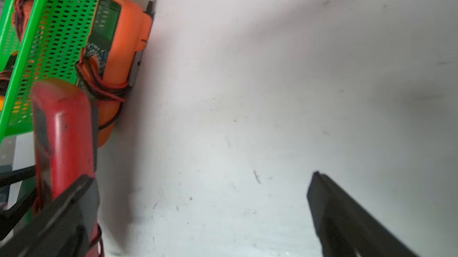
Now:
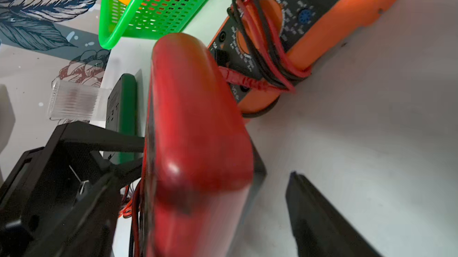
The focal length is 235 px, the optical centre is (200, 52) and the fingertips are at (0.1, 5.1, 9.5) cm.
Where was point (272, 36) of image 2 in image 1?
[94, 75]
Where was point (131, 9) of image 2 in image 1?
[8, 105]
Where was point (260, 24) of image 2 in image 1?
[89, 71]
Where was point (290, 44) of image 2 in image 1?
[102, 73]
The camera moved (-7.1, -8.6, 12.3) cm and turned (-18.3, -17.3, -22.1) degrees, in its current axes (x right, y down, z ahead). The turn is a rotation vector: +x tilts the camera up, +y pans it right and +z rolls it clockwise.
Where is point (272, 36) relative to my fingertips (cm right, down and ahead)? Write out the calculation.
Same point in image 1: (94, 75)
Lens distortion: small
With the camera's turn undone = (94, 75) rotated by (18.3, 17.3, 22.1) degrees = (181, -26)
Disparity in x = 181 - 272 = -91 px
Pixels from centre = 181 - 200 = -19 px
Depth = (focal length * move right - pixels from centre * move ahead) / disparity = (235 * (-7.1) - (-19) * 12.3) / (-91) = (-1668.5 - (-233.7)) / (-91) = -1434.8 / (-91) = 15.8 cm
Right of the camera = (x - centre x) * depth / focal length = (272 - 200) * 15.8 / 235 = 4.8 cm
Down from the camera = (y - centre y) * depth / focal length = (36 - 52) * 15.8 / 235 = -1.1 cm
From the fingertips = (right, down, depth) - fingertips = (4.8, -1.1, 15.8) - (0.1, 5.1, 9.5) = (4.7, -6.2, 6.3) cm
Between the fingers? no
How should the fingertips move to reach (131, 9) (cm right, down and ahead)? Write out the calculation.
Same point in image 1: (8, 105)
Lens distortion: small, but non-square pixels can throw off triangulation
Depth ~ 26.0 cm
Right of the camera ~ -7.6 cm
Down from the camera ~ -4.4 cm
From the fingertips = (right, down, depth) - fingertips = (-7.6, -4.4, 26.0) - (0.1, 5.1, 9.5) = (-7.7, -9.5, 16.5) cm
Between the fingers? no
